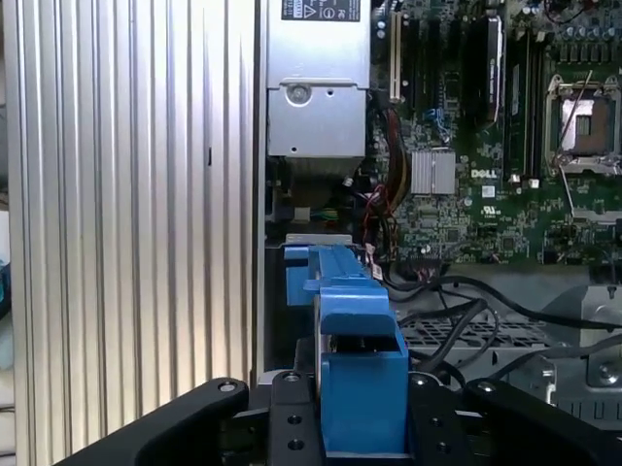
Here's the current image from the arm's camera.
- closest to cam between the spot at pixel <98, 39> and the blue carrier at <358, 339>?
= blue carrier at <358, 339>
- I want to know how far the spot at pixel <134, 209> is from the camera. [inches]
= 16.0
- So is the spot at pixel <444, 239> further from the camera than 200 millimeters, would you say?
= yes
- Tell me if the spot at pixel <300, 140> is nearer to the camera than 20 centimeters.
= no
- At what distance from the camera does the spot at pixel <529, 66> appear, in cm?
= 37.4
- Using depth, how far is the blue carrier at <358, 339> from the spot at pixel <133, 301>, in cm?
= 36.3
